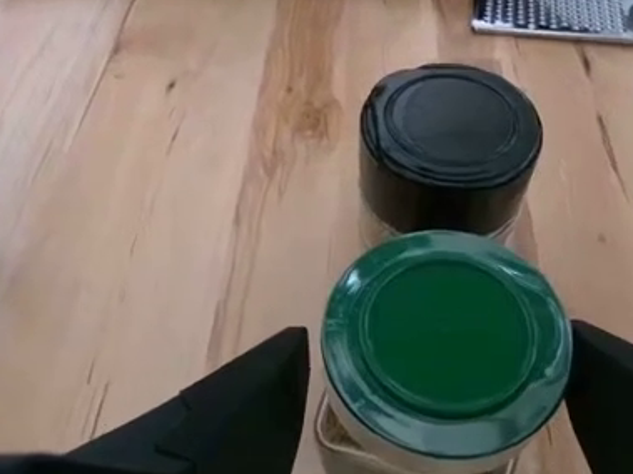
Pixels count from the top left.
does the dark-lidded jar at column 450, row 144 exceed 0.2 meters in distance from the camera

No.

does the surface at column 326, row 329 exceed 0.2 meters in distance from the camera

No.

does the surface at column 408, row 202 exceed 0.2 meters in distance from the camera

No.

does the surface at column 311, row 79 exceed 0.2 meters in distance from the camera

Yes.

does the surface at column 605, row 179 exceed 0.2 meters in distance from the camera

Yes.

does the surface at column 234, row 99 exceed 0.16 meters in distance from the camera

Yes.

